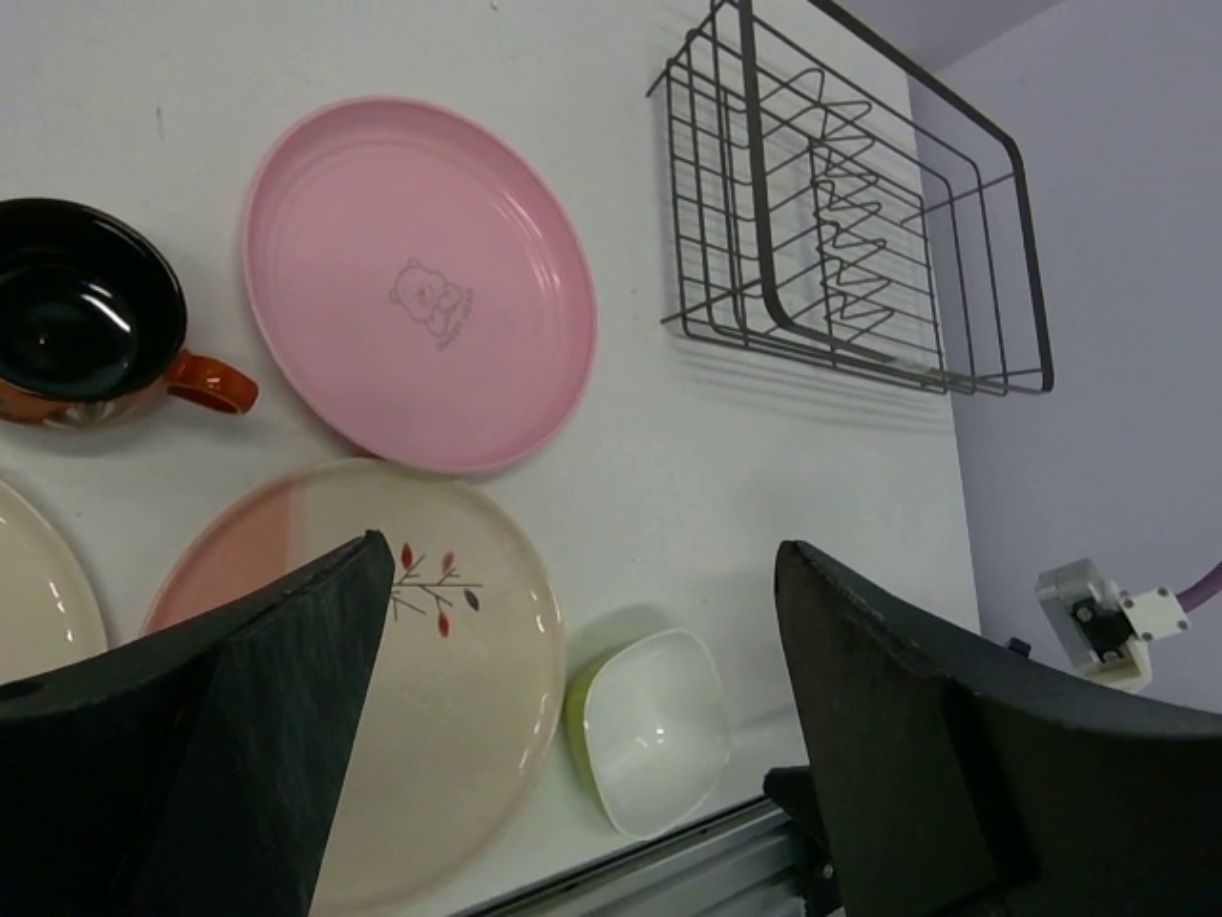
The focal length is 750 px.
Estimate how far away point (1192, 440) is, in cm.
66.9
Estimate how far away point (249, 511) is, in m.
0.33
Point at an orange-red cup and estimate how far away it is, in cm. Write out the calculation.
Position in the image: (90, 297)
Endpoints: (128, 228), (128, 415)
Size in the image = 415 - 228 = 187 px
Real size ≈ 6.9 cm
Depth = focal length × real size / size in the image = 750 × 6.9 / 187 = 27.7 cm
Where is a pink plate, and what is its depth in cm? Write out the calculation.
Position in the image: (422, 291)
Endpoints: (277, 145), (558, 426)
Size in the image = √((558 - 277)² + (426 - 145)²) = 397 px
Real size ≈ 19.9 cm
Depth = focal length × real size / size in the image = 750 × 19.9 / 397 = 37.6 cm
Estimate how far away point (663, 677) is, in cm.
46.9
